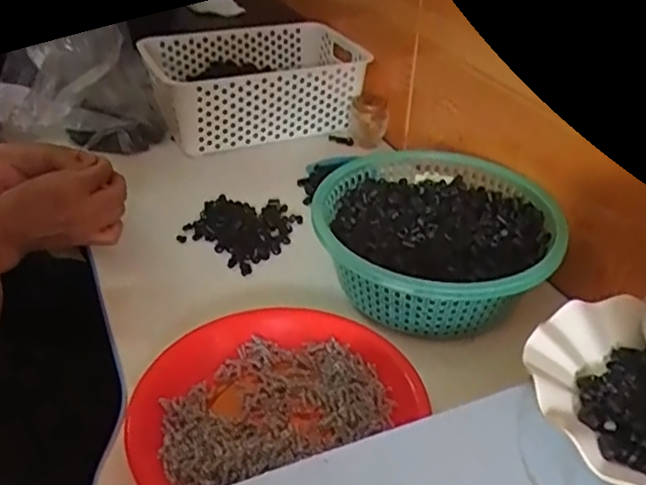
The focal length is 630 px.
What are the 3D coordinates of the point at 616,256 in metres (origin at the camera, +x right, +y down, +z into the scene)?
(0.270, 0.013, 0.585)

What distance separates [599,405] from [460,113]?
423 mm

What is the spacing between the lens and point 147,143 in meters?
0.864

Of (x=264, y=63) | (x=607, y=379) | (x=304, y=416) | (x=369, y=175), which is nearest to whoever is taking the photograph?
(x=607, y=379)

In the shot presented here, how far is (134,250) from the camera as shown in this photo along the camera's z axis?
65.8 cm

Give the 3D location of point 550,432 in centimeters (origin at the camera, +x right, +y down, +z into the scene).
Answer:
(15.4, 12.9, 43.1)

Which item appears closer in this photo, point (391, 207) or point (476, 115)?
point (391, 207)

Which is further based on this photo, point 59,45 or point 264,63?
point 264,63

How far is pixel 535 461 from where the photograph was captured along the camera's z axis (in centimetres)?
41.2

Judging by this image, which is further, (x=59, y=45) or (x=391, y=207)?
(x=59, y=45)

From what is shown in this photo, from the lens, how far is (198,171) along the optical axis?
0.801 meters

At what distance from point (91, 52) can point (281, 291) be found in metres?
0.368

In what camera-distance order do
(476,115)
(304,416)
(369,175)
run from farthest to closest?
(476,115), (369,175), (304,416)

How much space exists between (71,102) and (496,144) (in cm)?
51.0

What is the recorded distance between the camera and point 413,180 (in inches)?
27.52

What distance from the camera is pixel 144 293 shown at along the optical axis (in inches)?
25.64

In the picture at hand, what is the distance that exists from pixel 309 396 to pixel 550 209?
293mm

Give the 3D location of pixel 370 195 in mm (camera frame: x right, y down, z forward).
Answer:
(49, -48, 656)

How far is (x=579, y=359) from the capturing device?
0.469 m

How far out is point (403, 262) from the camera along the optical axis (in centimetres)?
61.5

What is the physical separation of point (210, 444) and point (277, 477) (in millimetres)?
106

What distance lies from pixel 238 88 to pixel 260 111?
0.178ft

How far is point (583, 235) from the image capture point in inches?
23.06
